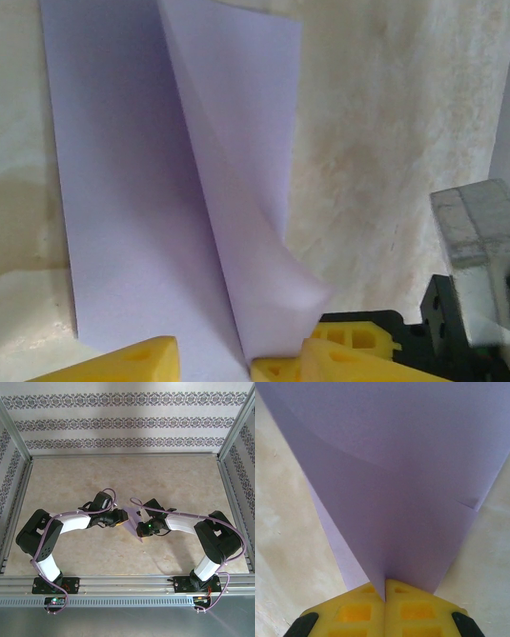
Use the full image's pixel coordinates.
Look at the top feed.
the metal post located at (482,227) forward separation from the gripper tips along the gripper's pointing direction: 28 millimetres.
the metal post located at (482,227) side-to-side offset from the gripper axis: Right: 70 millimetres.
